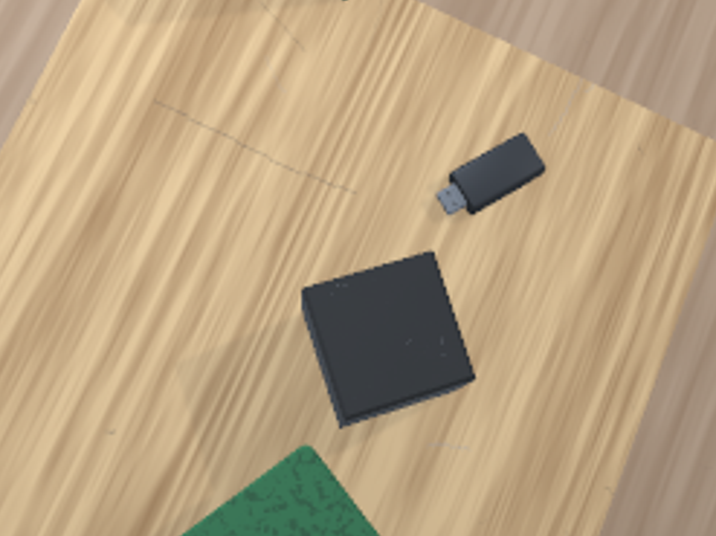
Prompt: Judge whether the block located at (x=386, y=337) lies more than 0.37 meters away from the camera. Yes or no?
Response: no

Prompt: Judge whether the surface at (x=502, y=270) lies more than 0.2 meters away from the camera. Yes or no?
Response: yes

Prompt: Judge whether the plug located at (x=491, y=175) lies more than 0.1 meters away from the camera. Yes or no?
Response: yes

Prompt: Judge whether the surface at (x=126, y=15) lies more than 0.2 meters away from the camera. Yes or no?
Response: yes

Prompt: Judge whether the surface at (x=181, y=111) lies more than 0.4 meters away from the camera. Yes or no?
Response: no

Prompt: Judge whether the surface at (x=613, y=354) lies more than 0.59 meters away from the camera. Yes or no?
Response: no

